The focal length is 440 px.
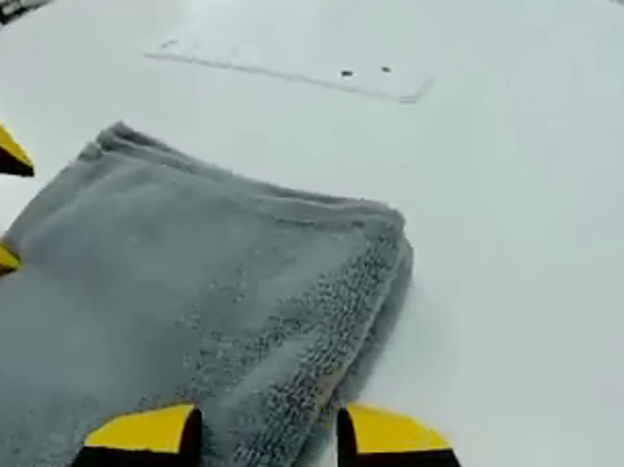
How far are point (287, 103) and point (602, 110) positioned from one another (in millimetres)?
278

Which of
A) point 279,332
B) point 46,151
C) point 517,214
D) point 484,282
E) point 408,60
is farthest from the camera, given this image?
point 408,60

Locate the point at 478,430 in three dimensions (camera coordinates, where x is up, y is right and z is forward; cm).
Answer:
(-7.7, 6.7, 15.0)

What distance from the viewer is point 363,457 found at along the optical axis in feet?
0.284

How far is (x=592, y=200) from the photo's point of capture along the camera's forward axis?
0.773 feet

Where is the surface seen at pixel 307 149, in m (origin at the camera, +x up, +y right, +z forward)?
(0.053, -0.002, 0.272)

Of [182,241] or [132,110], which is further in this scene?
[132,110]

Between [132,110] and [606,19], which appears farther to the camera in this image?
[606,19]

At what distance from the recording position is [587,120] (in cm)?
30.0

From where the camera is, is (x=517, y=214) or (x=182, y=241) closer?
(x=182, y=241)

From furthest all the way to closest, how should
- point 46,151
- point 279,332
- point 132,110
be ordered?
point 132,110
point 46,151
point 279,332

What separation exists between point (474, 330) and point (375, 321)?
45 millimetres

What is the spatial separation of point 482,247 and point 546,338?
5.9cm

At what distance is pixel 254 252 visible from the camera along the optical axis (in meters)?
0.161

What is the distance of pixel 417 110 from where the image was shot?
11.94 inches

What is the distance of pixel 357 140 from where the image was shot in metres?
0.277

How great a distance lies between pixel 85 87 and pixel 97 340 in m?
0.312

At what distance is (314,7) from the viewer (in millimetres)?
472

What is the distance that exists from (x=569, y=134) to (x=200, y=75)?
0.309 metres

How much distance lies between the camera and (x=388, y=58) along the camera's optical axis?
1.198ft

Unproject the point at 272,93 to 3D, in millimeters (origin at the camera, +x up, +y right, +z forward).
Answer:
(108, -29, 323)

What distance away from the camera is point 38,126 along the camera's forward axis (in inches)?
12.32

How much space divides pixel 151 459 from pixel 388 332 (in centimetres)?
12.3
